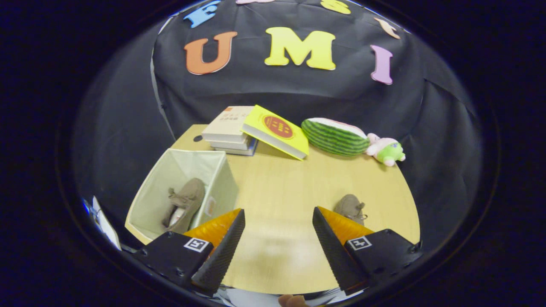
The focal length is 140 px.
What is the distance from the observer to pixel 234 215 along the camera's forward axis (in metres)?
0.13

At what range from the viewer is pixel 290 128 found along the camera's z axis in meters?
0.54

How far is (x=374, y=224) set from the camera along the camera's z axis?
28.1cm

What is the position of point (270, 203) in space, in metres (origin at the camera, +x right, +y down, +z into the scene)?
(-0.018, 0.153, 0.361)

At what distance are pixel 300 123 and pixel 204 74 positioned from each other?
64.9 cm

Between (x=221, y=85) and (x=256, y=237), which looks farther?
(x=221, y=85)

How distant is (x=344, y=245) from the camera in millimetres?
67

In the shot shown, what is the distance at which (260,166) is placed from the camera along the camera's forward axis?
475 mm

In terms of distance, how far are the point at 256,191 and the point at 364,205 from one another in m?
0.31

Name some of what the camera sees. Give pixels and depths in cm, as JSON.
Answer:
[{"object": "table", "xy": [277, 187], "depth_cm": 40.7}, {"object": "pale green fabric storage box", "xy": [221, 178], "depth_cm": 26.4}, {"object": "watermelon plush", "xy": [334, 136], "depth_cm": 46.2}, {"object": "small pink-and-green plush toy", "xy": [386, 150], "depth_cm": 42.5}, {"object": "yellow book", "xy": [277, 130], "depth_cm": 48.2}]

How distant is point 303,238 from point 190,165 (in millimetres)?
362

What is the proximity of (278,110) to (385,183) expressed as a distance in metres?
0.65

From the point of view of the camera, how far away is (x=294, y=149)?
1.573ft

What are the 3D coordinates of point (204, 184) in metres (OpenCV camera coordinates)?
(-0.215, 0.099, 0.357)

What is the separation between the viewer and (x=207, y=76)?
56.5cm

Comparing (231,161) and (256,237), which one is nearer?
(256,237)

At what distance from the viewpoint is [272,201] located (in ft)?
1.20

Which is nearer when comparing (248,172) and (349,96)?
(248,172)
